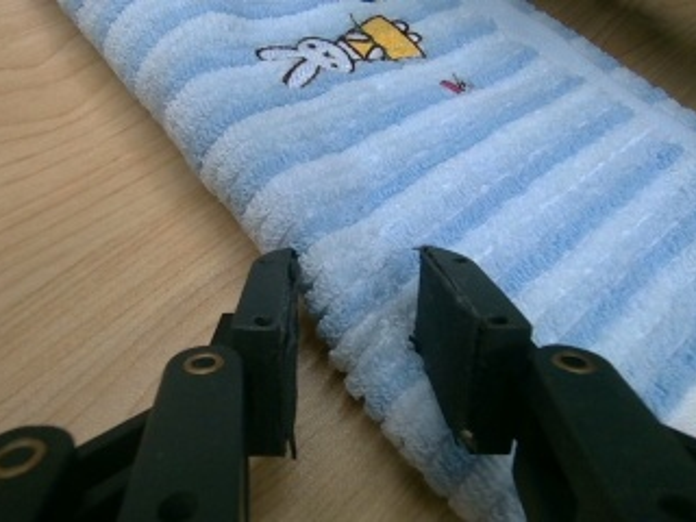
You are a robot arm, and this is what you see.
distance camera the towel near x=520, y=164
~134 mm
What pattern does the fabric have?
It has ribbed stripes in lighter and darker blue.
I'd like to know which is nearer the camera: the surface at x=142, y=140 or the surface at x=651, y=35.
The surface at x=142, y=140
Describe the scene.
A folded blue towel with an embroidered white rabbit lies on a light wood-grain surface. The two black jaws of a gripper reach in from the bottom of the view, near the towel's edge.
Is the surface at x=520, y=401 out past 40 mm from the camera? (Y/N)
Y
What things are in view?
A blue towel, a wood-grain surface and a black two-jaw gripper are in view.
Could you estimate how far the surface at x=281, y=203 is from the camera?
~99 mm
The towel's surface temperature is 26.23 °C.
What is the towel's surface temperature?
26.23 °C
